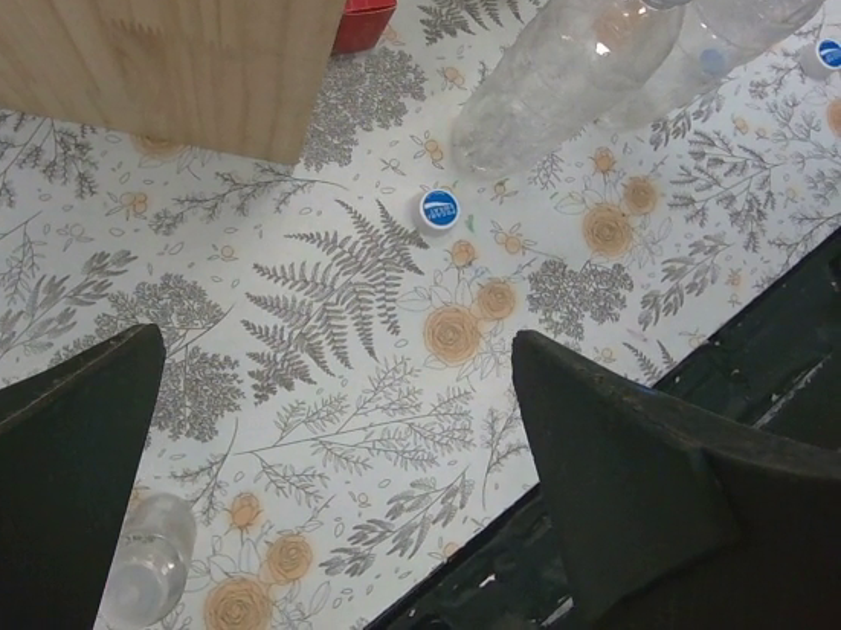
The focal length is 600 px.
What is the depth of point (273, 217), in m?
0.399
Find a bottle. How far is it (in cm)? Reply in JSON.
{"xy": [605, 31], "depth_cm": 27.3}
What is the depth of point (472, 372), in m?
0.403
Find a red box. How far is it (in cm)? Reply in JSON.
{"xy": [371, 3], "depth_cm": 38.9}
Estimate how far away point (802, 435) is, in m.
0.439
